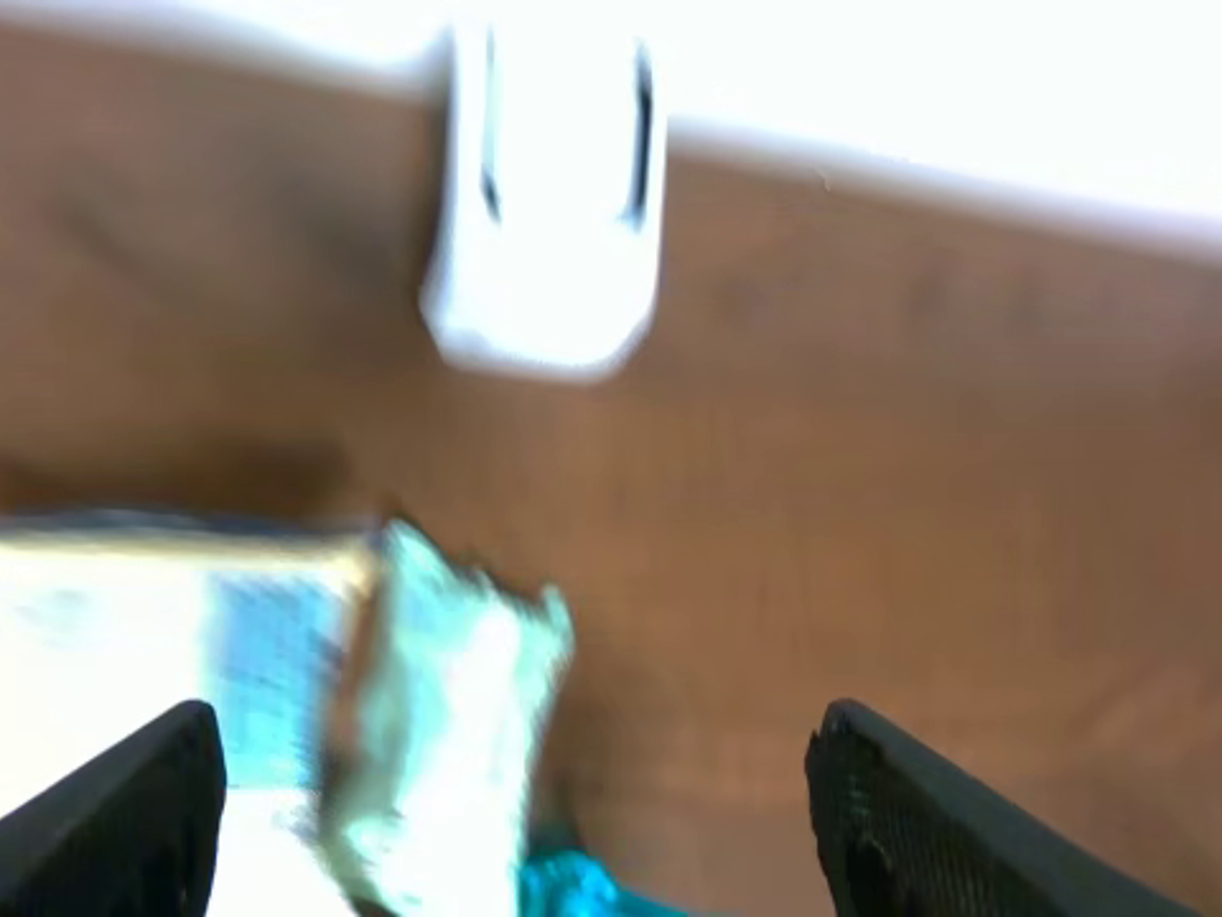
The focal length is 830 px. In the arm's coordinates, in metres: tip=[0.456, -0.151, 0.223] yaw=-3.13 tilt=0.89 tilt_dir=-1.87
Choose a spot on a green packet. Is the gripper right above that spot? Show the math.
Green packet: pixel (472, 645)
Where the gripper would land: (304, 767)
Error right in the image ≈ 0.065 m
Error up in the image ≈ 0.045 m
Image right, in the arm's axes = (cos(yaw), sin(yaw)) = (cos(-3.13), sin(-3.13)) = (-1.000, -0.012)
Image up, in the arm's axes = (-sin(yaw), cos(yaw)) = (0.012, -1.000)
Move = error right · image right + error up · image up = 0.065 · (-1.000, -0.012) + 0.045 · (0.012, -1.000) = (-0.064, -0.046) m
New position = tip + move = (0.456, -0.151) + (-0.064, -0.046) = (0.392, -0.197) m
Length of the move = √((-0.064)² + (-0.046)²) = 0.079 m
Lined up (within 0.02 m)? 0.079 ≥ 0.02, so no
